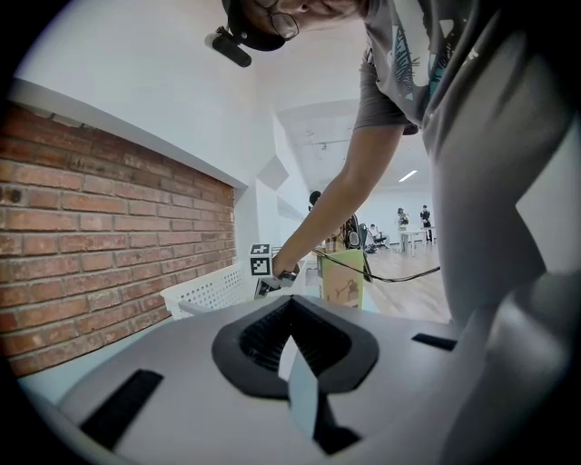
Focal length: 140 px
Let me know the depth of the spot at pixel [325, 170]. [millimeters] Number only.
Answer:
3945
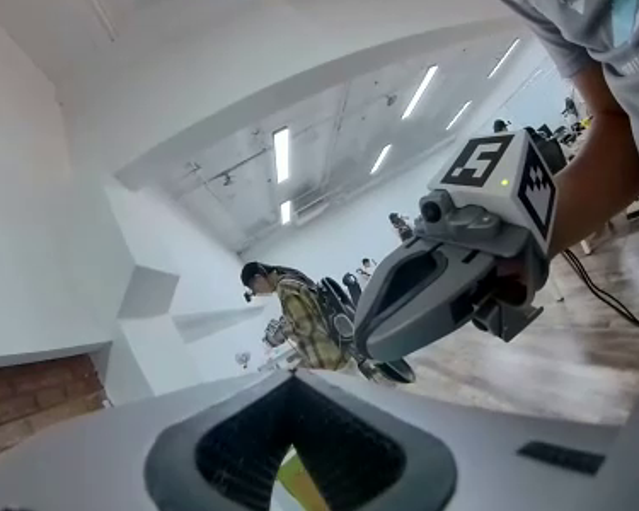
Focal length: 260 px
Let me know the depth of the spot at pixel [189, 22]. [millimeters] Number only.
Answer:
1136
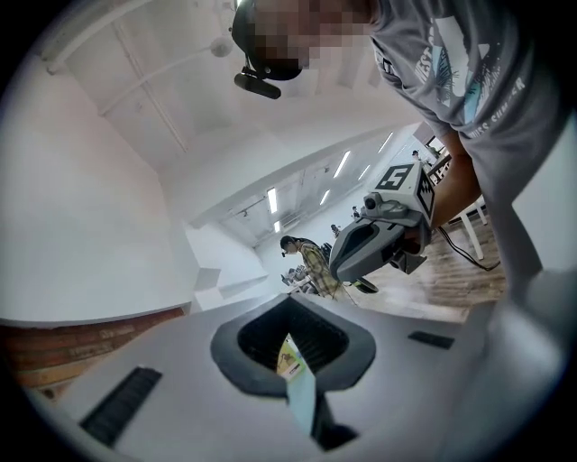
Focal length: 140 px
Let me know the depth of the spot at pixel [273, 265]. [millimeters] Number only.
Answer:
4912
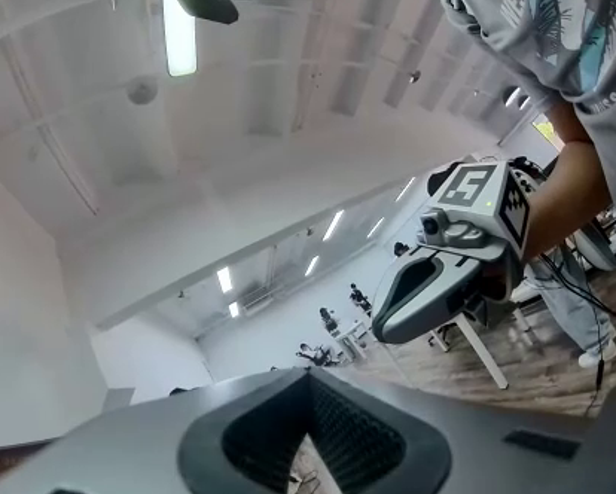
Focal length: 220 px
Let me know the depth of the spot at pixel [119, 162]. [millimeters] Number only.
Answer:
1715
